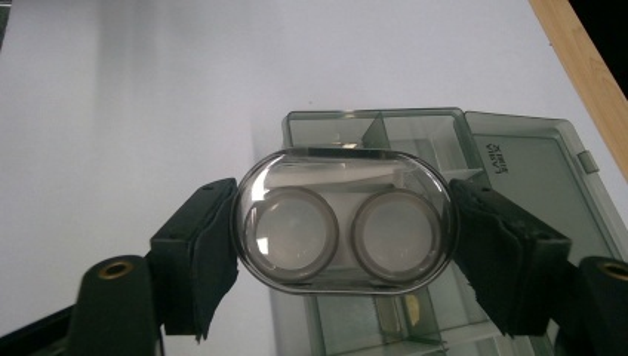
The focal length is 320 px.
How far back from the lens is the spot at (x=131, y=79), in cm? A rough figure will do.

23 cm.

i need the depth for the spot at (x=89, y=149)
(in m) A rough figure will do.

0.21 m.

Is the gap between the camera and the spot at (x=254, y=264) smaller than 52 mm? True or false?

False.

